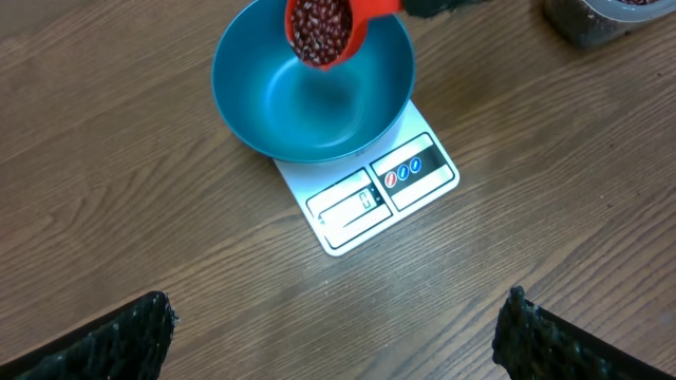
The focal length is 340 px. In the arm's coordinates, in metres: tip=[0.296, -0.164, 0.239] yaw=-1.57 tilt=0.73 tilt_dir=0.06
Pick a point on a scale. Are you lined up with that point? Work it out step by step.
Scale: at (357, 191)
Spot straight below the gripper: (350, 295)
Error right in the image ≈ 0.008 m
Error up in the image ≈ 0.098 m
Image right, in the arm's axes = (cos(yaw), sin(yaw)) = (cos(-1.57), sin(-1.57)) = (0.001, -1.000)
Image up, in the arm's axes = (-sin(yaw), cos(yaw)) = (1.000, 0.001)
Move = error right * image right + error up * image up = 0.008 * (0.001, -1.000) + 0.098 * (1.000, 0.001) = (0.098, -0.008) m
Goal = tip + move = (0.296, -0.164) + (0.098, -0.008) = (0.394, -0.172) m
Length of the move = sqrt(0.098^2 + (-0.008)^2) = 0.098 m
Lined up (within 0.02 m)? 0.098 >= 0.02, so no
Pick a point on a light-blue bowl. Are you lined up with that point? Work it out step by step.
Light-blue bowl: at (308, 114)
Spot straight below the gripper: (350, 295)
Error right in the image ≈ -0.040 m
Error up in the image ≈ 0.172 m
Image right, in the arm's axes = (cos(yaw), sin(yaw)) = (cos(-1.57), sin(-1.57)) = (0.001, -1.000)
Image up, in the arm's axes = (-sin(yaw), cos(yaw)) = (1.000, 0.001)
Move = error right * image right + error up * image up = -0.040 * (0.001, -1.000) + 0.172 * (1.000, 0.001) = (0.172, 0.040) m
Goal = tip + move = (0.296, -0.164) + (0.172, 0.040) = (0.468, -0.124) m
Length of the move = sqrt(0.172^2 + 0.040^2) = 0.177 m
Lined up (within 0.02 m)? 0.177 >= 0.02, so no
